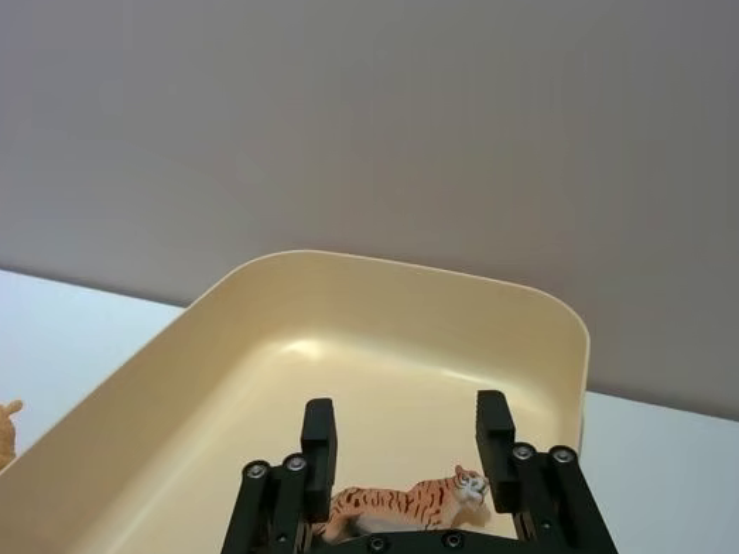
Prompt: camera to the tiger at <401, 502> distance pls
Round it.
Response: Depth: 29 cm.

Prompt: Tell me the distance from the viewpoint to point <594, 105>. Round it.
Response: The camera is 28 cm from point <594, 105>.

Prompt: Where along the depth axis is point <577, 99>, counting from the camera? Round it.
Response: That's 28 cm.

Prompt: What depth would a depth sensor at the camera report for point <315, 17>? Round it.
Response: The depth is 31 cm.

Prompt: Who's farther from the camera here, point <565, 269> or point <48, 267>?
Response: Point <48, 267> sits farther back.

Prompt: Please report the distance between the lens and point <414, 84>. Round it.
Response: 31 cm from the camera.

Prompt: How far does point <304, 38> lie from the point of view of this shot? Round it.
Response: That's 32 cm.

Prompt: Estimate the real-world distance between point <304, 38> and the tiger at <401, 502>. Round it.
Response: Around 26 cm, point to point.

